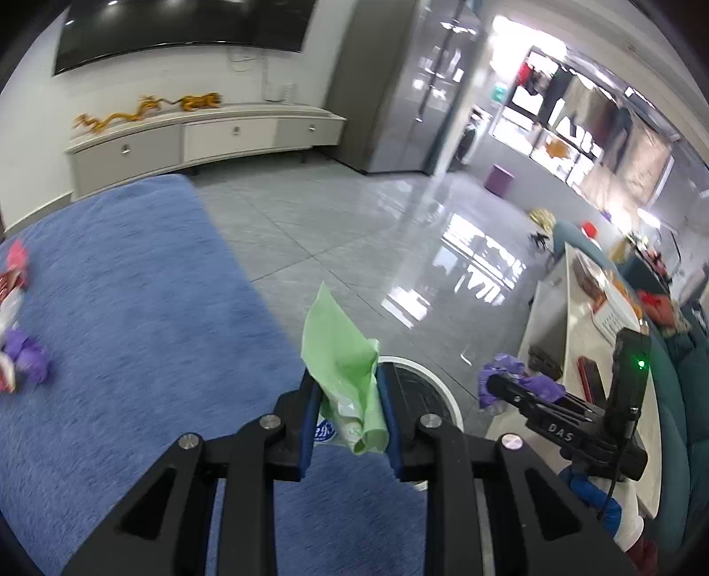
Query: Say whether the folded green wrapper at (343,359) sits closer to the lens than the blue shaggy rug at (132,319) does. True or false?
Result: true
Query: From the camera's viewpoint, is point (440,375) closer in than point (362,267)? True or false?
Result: true
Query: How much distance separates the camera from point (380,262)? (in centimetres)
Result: 116.4 cm
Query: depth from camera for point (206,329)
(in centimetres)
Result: 20.2 cm
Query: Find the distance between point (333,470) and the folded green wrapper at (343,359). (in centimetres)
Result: 9.7 cm
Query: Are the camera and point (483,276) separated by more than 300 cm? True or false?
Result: false
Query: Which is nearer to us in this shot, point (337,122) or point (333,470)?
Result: point (333,470)
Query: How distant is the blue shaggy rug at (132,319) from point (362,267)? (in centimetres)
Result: 96.5 cm
